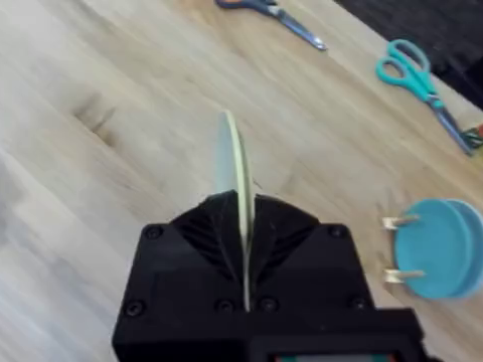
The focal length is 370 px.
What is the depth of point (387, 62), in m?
0.57
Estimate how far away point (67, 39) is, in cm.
53.0
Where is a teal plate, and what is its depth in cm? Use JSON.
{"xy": [431, 246], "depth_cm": 42.7}
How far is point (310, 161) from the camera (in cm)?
51.4
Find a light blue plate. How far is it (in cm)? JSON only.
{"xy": [474, 236], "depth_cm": 39.2}
